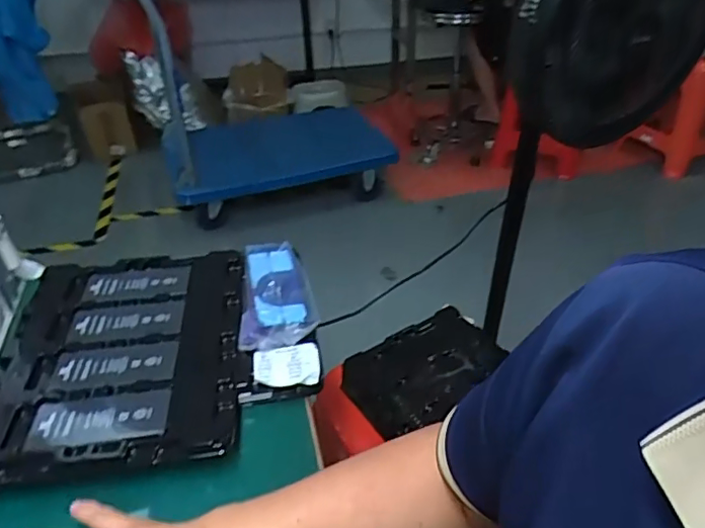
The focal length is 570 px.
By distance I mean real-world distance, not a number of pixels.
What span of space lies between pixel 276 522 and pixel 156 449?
140 mm

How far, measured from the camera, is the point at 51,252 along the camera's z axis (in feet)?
6.79

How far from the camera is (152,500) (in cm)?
46.6

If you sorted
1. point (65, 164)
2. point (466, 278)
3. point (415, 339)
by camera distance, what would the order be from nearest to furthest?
point (415, 339), point (466, 278), point (65, 164)

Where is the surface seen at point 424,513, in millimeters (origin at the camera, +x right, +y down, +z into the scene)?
(52, 179, 406)

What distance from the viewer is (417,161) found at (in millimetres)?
2321

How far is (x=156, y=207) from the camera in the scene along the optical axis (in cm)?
225.6

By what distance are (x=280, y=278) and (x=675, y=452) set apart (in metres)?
0.45

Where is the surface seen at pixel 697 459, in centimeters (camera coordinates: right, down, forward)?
(11.5, 6.5, 18.5)

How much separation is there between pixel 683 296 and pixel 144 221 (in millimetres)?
2235

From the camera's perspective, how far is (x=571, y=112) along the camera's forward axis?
806 millimetres

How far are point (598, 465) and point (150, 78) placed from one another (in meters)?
2.67

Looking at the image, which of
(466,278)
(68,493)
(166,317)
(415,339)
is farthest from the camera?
(466,278)

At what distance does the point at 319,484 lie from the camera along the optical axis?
40.9cm

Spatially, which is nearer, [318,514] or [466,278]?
[318,514]

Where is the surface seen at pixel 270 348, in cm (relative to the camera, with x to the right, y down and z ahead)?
(-7.9, 8.2, 55.6)

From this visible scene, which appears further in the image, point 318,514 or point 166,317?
point 166,317

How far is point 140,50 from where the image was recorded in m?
2.59

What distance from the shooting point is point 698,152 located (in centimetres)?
206.8

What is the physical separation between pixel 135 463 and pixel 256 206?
1695 millimetres

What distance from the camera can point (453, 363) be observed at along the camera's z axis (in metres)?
0.85

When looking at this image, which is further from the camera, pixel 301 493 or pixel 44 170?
pixel 44 170

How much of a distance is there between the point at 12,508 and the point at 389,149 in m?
1.81
